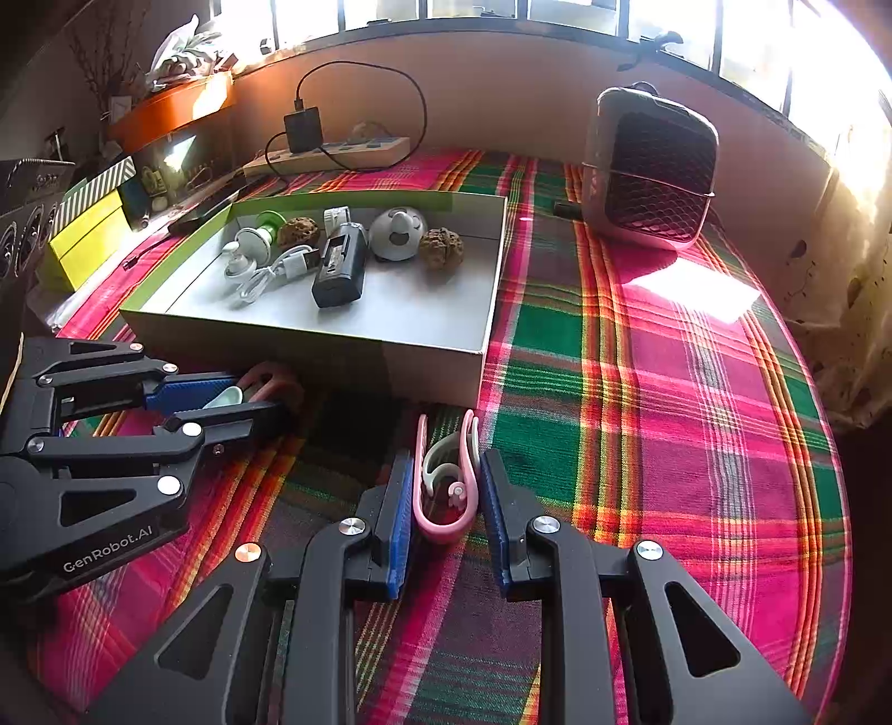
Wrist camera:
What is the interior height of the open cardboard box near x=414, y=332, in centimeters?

About 3 cm.

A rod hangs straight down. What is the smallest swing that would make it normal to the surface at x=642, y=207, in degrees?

About 86 degrees.

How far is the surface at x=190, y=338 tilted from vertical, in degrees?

About 0 degrees.

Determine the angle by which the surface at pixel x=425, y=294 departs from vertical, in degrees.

About 89 degrees.

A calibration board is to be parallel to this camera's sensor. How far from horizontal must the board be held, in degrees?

About 41 degrees.

